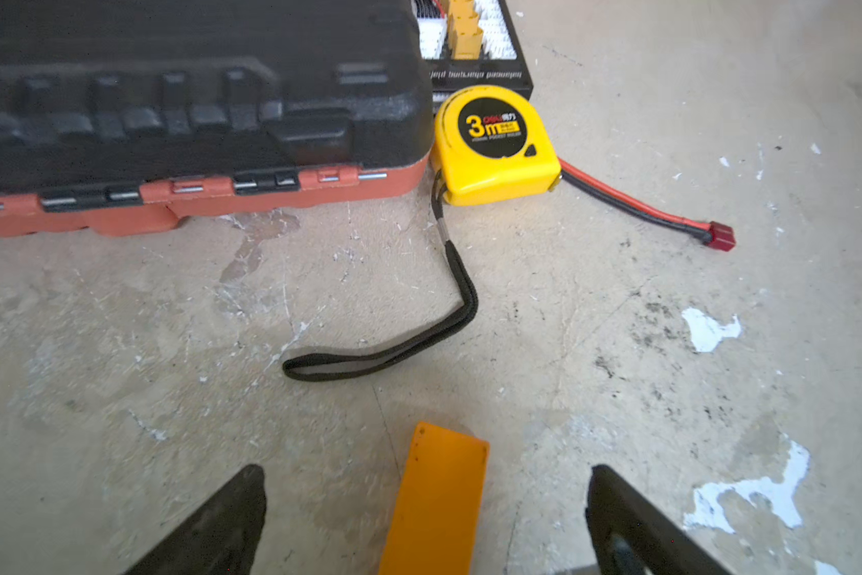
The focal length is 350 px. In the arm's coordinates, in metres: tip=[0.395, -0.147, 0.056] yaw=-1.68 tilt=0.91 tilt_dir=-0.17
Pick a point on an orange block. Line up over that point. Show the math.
Orange block: at (432, 520)
Spot straight below the gripper: (416, 485)
Error right in the image: about 0.006 m
Error up in the image: about -0.010 m
Image right, in the arm's axes = (cos(yaw), sin(yaw)) = (cos(-1.68), sin(-1.68)) = (-0.109, -0.994)
Image up, in the arm's axes = (-sin(yaw), cos(yaw)) = (0.994, -0.109)
Move = error right * image right + error up * image up = 0.006 * (-0.109, -0.994) + (-0.010) * (0.994, -0.109) = (-0.011, -0.005) m
Target = tip + move = (0.395, -0.147) + (-0.011, -0.005) = (0.384, -0.152) m
Length of the move = sqrt((-0.011)^2 + (-0.005)^2) = 0.012 m
Already lined up (within 0.02 m)? 0.012 < 0.02, so yes
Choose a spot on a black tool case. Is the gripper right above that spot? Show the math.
Black tool case: at (150, 94)
Spot straight below the gripper: (416, 485)
Error right in the image: about -0.094 m
Error up in the image: about 0.112 m
Image right, in the arm's axes = (cos(yaw), sin(yaw)) = (cos(-1.68), sin(-1.68)) = (-0.109, -0.994)
Image up, in the arm's axes = (-sin(yaw), cos(yaw)) = (0.994, -0.109)
Move = error right * image right + error up * image up = -0.094 * (-0.109, -0.994) + 0.112 * (0.994, -0.109) = (0.122, 0.081) m
Target = tip + move = (0.395, -0.147) + (0.122, 0.081) = (0.517, -0.066) m
Length of the move = sqrt(0.122^2 + 0.081^2) = 0.146 m
Lined up (within 0.02 m)? 0.146 >= 0.02, so no
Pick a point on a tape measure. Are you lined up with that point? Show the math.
Tape measure: at (495, 145)
Spot straight below the gripper: (416, 485)
Error right in the image: about 0.036 m
Error up in the image: about 0.136 m
Image right, in the arm's axes = (cos(yaw), sin(yaw)) = (cos(-1.68), sin(-1.68)) = (-0.109, -0.994)
Image up, in the arm's axes = (-sin(yaw), cos(yaw)) = (0.994, -0.109)
Move = error right * image right + error up * image up = 0.036 * (-0.109, -0.994) + 0.136 * (0.994, -0.109) = (0.131, -0.051) m
Target = tip + move = (0.395, -0.147) + (0.131, -0.051) = (0.526, -0.198) m
Length of the move = sqrt(0.131^2 + (-0.051)^2) = 0.141 m
Lined up (within 0.02 m)? 0.141 >= 0.02, so no
